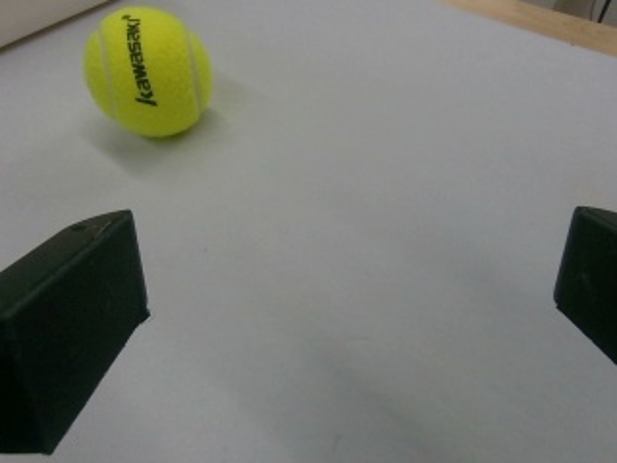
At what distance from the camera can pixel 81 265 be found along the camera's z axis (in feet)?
0.232

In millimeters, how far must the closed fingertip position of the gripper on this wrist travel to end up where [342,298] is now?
74

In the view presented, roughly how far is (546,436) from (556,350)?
35 mm

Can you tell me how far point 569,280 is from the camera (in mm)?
86

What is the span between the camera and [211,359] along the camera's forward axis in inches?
6.59

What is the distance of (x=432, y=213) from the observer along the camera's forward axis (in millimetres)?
211

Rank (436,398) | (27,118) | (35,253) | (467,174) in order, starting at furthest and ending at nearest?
(27,118) → (467,174) → (436,398) → (35,253)

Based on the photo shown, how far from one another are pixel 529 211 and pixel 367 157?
0.090 m

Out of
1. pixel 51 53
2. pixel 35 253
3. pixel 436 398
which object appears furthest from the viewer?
pixel 51 53

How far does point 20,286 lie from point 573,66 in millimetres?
350

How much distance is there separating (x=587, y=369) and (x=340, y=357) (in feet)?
0.319

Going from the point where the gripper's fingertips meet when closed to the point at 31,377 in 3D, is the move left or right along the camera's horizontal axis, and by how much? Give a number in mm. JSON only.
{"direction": "left", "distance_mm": 51}

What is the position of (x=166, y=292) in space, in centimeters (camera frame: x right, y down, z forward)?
(-6.3, 2.7, 18.7)

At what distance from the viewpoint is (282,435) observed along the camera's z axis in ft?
0.490

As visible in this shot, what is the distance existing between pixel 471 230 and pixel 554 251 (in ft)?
0.127

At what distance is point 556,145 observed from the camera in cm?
24.1

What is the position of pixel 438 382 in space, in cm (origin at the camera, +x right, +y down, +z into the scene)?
(5.0, 5.8, 15.9)

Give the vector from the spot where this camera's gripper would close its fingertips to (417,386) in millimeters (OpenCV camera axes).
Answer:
(30, 51, 46)

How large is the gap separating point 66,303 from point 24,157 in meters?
0.226

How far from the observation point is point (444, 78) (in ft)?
0.939

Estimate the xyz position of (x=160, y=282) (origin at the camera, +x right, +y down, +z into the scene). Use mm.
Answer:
(-66, 23, 190)

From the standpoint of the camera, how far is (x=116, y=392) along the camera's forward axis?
16.0 cm

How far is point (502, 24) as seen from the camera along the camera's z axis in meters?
0.332

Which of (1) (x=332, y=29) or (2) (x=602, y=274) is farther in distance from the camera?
(1) (x=332, y=29)

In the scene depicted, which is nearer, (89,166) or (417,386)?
(417,386)

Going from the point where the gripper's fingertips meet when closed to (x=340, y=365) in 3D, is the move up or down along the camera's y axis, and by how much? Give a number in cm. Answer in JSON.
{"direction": "down", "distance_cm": 4.4}

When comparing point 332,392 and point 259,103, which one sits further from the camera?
point 259,103
